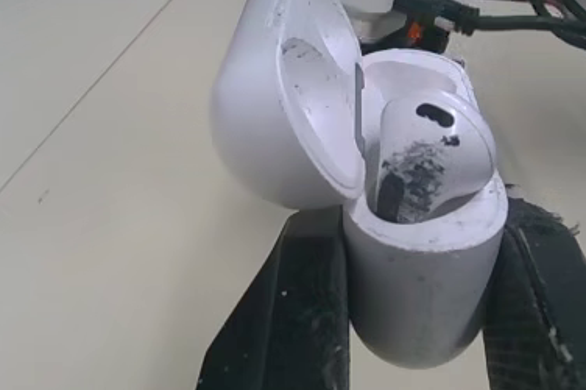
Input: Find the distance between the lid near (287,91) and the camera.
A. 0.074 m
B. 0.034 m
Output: A. 0.074 m
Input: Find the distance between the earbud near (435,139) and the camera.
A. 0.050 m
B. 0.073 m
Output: B. 0.073 m
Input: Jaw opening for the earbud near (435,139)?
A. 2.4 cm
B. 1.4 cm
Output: B. 1.4 cm
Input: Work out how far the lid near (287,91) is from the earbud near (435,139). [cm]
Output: 1.9 cm
